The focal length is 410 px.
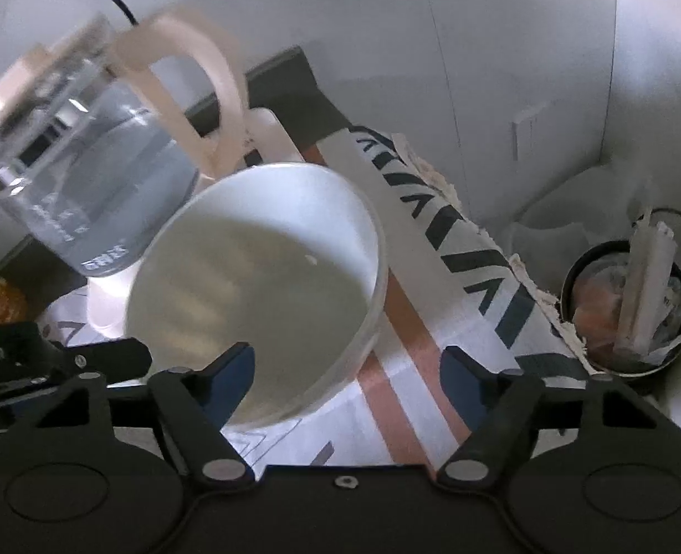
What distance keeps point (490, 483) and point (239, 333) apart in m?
0.228

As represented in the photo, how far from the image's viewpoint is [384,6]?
379 millimetres

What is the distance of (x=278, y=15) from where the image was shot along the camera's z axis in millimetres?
347

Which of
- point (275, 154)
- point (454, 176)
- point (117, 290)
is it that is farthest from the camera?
point (454, 176)

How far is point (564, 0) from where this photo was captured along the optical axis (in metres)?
0.443

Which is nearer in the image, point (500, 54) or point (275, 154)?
point (275, 154)

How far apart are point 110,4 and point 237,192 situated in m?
0.235

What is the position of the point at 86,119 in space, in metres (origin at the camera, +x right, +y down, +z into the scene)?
(-0.153, -0.092, 0.201)

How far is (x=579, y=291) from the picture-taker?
22.06 inches

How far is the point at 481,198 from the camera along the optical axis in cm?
70.1

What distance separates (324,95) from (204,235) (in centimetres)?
22.9

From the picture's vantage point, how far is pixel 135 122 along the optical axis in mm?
226

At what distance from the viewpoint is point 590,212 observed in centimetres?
66.1

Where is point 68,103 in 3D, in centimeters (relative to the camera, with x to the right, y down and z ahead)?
(-15.9, -9.8, 18.7)

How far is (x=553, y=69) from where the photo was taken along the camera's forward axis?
54.0 centimetres

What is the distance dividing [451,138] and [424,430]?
0.476 m

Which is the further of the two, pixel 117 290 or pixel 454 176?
pixel 454 176

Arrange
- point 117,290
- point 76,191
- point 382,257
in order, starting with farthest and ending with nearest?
point 117,290
point 76,191
point 382,257

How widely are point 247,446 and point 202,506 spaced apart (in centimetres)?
19.8

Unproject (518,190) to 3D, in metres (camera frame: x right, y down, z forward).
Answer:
(0.342, -0.163, 0.731)

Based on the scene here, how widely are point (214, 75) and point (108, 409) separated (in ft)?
0.747

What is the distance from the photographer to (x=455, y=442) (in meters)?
0.193

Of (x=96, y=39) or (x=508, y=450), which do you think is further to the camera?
(x=96, y=39)
